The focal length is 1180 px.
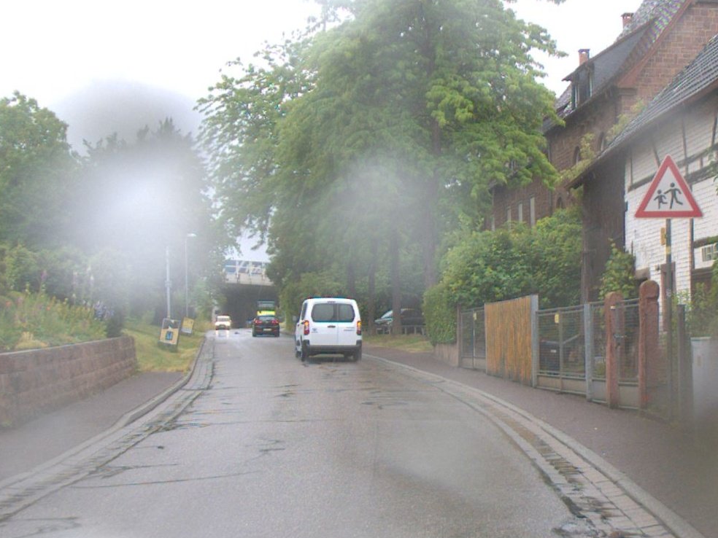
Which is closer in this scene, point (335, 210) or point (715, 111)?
point (715, 111)

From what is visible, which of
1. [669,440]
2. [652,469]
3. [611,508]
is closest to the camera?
[611,508]

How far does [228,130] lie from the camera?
67.9 m

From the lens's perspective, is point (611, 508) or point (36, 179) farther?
point (36, 179)

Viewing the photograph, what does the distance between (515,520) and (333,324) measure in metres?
26.0

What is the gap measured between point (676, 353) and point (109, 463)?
661cm

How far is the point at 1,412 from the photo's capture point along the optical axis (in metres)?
15.8

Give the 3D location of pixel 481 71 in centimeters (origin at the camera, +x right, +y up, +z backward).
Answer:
(440, 672, -4209)

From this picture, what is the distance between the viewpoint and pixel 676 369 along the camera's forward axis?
45.3 feet

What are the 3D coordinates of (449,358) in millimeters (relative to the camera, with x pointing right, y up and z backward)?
(2470, -2317, -31987)

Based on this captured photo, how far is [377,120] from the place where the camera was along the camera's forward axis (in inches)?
1561

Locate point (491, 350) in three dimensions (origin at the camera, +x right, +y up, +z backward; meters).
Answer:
(2.97, -1.74, -26.24)

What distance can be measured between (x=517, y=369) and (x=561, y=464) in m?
12.5

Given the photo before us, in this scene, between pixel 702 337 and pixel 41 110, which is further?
pixel 41 110

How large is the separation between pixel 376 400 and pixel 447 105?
66.3ft

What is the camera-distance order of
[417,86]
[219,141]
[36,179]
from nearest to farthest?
[36,179] < [417,86] < [219,141]

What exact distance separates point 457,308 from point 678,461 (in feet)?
64.0

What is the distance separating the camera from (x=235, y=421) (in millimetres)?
16052

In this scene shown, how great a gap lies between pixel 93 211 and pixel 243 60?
33.8 meters

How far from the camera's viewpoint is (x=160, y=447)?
534 inches

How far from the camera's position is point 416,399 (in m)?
19.1

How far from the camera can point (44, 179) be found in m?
35.4

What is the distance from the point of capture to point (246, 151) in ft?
211
